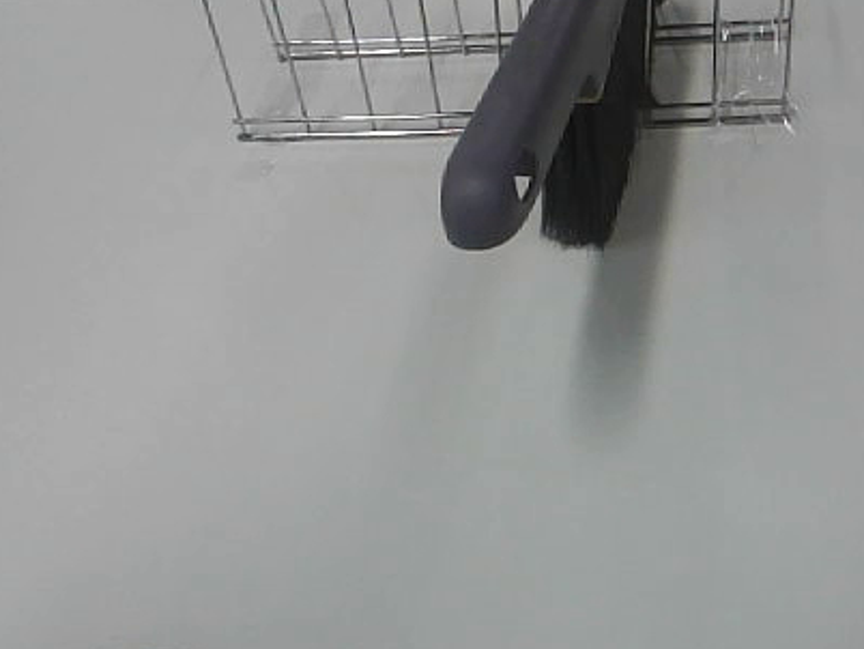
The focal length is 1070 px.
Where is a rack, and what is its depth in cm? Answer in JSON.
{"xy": [332, 56], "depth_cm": 63.3}
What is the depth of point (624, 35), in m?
0.519
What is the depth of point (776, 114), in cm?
56.6
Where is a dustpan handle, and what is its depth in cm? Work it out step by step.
Location: (557, 63)
Endpoints: (490, 81), (566, 121)
Span in pixels = sqrt((566 - 490)^2 + (121 - 81)^2) = 86 px
Actual span: about 2.9 cm
Depth = focal length * actual span / span in pixels = 1070 * 2.9 / 86 = 36.1 cm
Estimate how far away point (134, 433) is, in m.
0.458
